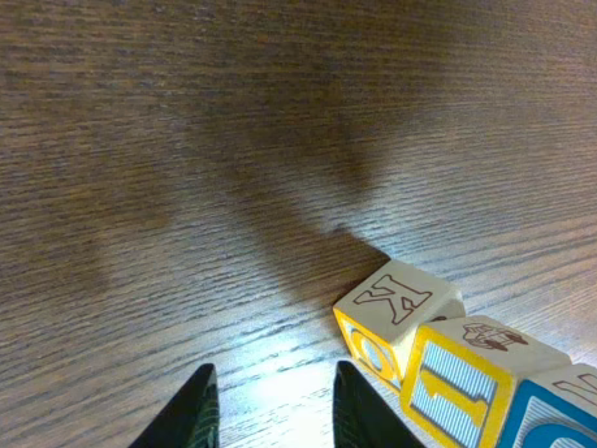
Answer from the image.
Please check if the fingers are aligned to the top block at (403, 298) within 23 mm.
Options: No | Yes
No
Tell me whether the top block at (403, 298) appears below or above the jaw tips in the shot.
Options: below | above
above
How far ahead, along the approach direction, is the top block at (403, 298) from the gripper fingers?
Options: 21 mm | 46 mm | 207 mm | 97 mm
46 mm
